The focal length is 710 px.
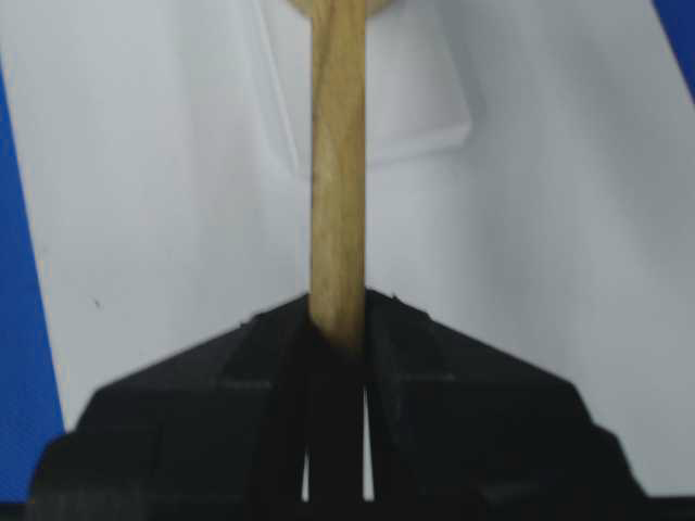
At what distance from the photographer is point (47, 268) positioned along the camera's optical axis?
225mm

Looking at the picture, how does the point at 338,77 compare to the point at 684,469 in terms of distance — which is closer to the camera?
the point at 338,77

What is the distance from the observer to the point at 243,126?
0.239 metres

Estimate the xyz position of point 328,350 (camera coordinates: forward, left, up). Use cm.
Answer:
(12.8, 0.3, -1.4)

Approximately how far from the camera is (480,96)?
0.815 feet

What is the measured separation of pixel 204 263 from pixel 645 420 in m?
0.150

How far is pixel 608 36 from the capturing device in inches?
10.17

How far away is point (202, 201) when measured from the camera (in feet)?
0.760

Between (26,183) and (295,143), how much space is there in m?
0.091

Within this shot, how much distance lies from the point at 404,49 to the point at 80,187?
11.5cm

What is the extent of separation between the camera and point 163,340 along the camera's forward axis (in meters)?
0.220

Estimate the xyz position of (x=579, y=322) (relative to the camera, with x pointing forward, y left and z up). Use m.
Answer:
(0.233, -0.078, -0.017)

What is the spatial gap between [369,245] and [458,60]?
2.99 inches

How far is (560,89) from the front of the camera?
0.252 m

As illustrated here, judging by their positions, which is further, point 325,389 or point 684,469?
point 684,469

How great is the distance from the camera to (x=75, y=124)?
236 millimetres

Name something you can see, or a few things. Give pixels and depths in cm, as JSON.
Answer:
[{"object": "handle", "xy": [338, 163], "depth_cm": 13.2}]
